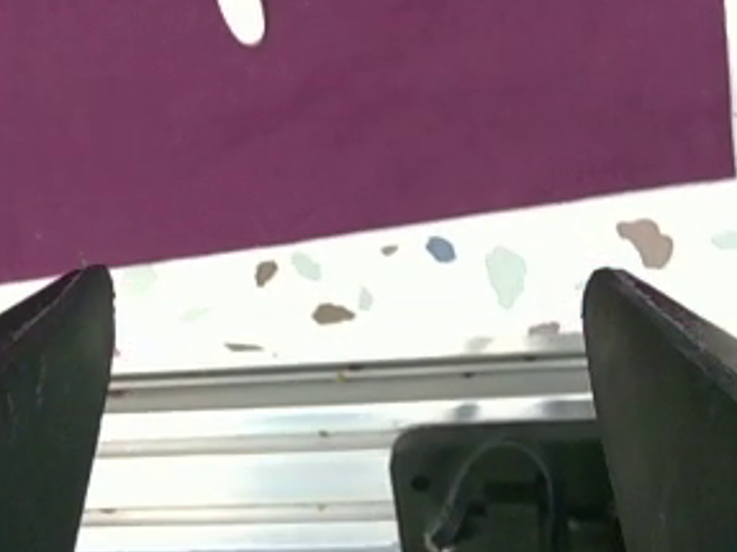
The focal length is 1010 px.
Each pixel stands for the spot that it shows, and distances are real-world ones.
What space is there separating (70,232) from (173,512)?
11.2cm

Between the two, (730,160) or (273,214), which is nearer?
(730,160)

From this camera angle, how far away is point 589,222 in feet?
0.998

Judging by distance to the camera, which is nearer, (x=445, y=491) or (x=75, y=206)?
(x=75, y=206)

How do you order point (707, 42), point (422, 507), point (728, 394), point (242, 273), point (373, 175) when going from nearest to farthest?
point (728, 394)
point (707, 42)
point (373, 175)
point (242, 273)
point (422, 507)

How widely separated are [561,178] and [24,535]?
21.5 centimetres

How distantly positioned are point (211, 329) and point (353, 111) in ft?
0.299

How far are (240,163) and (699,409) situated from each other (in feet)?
0.723

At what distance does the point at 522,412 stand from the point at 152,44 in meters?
0.166

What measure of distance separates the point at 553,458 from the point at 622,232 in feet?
0.261

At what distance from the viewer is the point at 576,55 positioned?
0.279 metres

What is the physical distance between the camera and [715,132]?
11.26 inches

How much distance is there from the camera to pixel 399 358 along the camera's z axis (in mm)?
334

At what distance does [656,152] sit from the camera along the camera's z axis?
0.953 ft

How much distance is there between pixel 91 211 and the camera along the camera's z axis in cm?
31.8

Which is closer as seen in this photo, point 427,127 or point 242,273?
point 427,127

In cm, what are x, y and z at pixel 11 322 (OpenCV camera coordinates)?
(-4.2, 0.5, 11.9)

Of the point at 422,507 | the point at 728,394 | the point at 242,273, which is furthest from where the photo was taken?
the point at 422,507

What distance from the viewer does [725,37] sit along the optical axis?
0.896ft

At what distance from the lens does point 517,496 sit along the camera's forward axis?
1.117ft

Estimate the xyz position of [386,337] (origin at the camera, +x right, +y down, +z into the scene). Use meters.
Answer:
(0.006, 0.019, 0.331)

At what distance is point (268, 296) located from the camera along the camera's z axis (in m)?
0.328

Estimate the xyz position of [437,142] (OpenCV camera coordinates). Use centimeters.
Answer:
(2.0, -3.9, 29.6)
